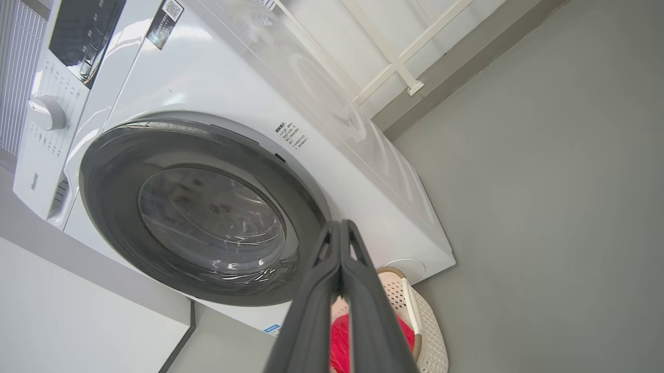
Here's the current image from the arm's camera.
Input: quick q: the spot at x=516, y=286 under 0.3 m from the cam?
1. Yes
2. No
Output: 2.
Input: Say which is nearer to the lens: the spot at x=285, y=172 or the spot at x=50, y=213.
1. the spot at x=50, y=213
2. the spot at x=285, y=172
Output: 2.
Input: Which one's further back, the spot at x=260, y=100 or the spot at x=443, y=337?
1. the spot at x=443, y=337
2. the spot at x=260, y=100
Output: 1.
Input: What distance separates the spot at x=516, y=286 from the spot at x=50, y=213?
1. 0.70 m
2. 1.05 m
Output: 2.
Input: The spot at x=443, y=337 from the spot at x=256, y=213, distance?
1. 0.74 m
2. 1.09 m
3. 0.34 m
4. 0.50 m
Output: 4.
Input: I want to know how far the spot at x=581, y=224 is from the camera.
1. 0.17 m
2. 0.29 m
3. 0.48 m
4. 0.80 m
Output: 3.
